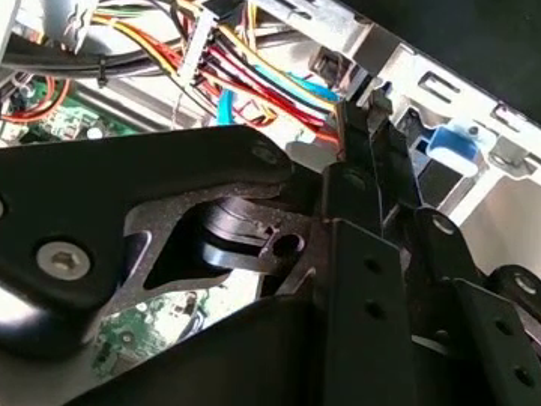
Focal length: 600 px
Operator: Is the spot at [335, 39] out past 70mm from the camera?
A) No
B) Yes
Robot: B)
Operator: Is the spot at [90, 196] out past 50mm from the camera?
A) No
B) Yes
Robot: B)
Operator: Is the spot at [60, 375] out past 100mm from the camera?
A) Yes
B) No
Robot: B)
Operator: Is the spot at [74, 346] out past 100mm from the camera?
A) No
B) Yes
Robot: A)
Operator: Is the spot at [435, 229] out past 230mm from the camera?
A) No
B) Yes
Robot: A)
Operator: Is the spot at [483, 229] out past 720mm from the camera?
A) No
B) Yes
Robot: A)
